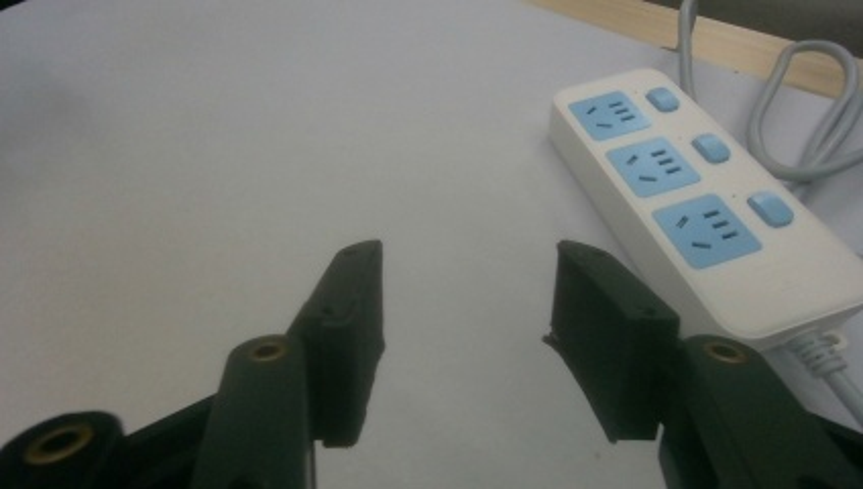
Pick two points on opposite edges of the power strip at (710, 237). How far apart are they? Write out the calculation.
Actual span ≈ 16.5 cm
Edges: (558, 94), (807, 329)
Span in the image = √((807 − 558)² + (329 − 94)²) = 342 px
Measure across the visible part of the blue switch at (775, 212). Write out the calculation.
Actual span ≈ 1.7 cm
Edges: (757, 194), (787, 224)
Span in the image = √((787 − 757)² + (224 − 194)²) = 42 px
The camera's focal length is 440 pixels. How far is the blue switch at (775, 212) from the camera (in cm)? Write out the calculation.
Distance = focal length × actual span / span in the image = 440 × 1.7 / 42 = 17.8 cm
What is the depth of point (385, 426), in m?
0.189
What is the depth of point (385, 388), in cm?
19.8
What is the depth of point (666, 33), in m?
0.363
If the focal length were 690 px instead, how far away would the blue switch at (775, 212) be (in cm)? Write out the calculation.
Distance = focal length × actual span / span in the image = 690 × 1.7 / 42 = 27.9 cm
